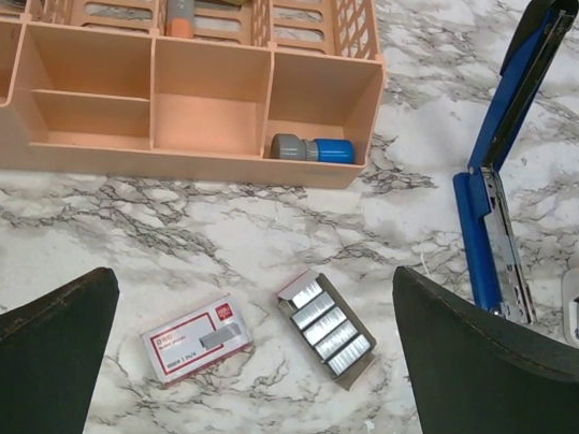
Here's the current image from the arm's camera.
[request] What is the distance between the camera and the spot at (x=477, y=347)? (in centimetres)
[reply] about 9.0 centimeters
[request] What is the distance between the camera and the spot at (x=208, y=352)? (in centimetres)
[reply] about 31.3 centimeters
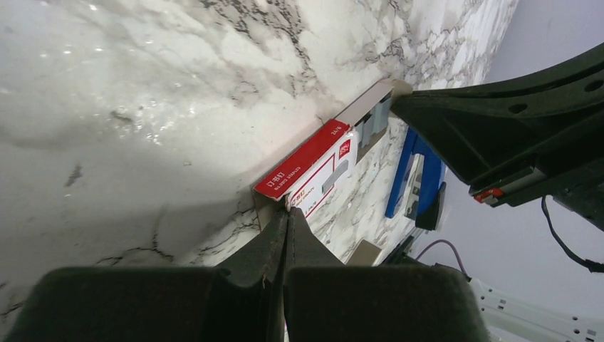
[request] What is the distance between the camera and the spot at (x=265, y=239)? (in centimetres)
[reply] about 10.1 centimeters
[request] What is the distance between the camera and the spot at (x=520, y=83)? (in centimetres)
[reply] about 18.9 centimeters
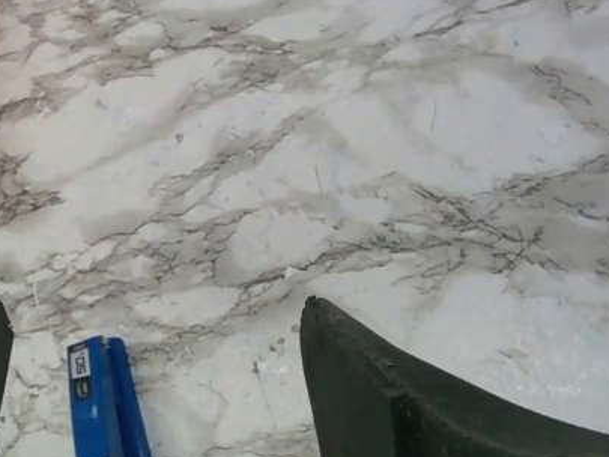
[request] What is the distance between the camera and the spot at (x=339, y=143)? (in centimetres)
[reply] about 45.1 centimeters
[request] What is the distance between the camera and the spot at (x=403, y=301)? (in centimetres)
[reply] about 41.3 centimeters
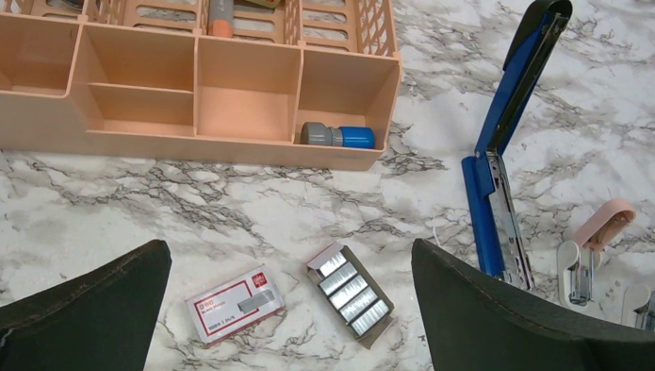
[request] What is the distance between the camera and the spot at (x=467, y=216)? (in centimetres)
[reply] about 40.6 centimeters
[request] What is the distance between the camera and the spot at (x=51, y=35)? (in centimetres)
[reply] about 29.7 centimeters
